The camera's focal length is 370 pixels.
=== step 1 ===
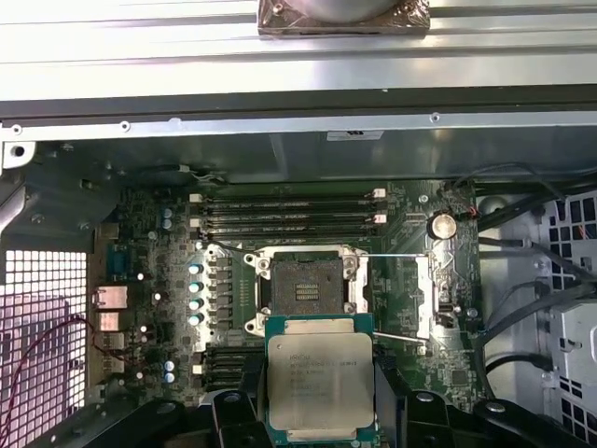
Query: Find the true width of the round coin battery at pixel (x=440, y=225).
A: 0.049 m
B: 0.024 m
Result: B
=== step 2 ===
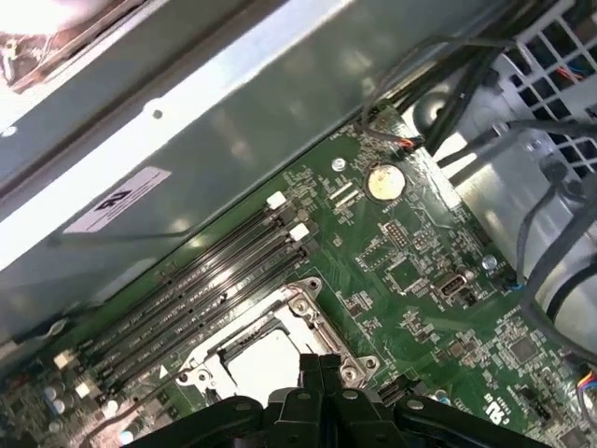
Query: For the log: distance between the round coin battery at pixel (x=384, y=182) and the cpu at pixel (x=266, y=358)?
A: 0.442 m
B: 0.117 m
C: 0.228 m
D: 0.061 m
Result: B
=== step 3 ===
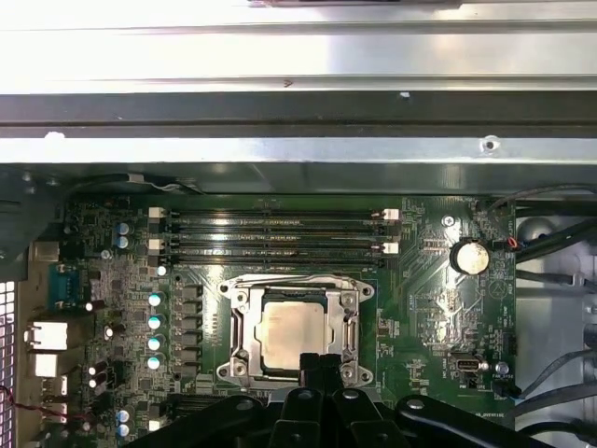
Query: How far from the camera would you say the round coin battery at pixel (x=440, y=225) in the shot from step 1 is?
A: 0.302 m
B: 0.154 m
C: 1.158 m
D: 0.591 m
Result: A
